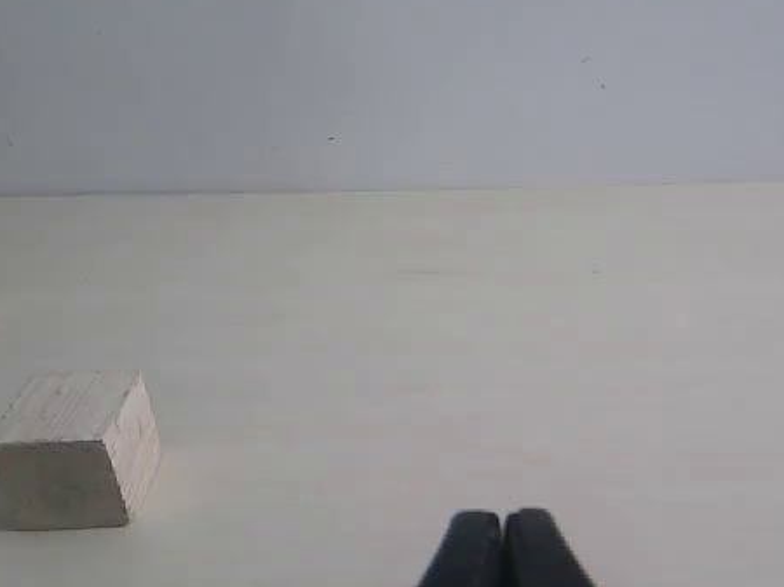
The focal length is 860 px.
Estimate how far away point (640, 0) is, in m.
0.62
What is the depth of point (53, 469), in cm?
35.9
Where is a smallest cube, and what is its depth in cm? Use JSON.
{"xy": [74, 448], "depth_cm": 35.5}
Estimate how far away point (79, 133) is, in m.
0.67
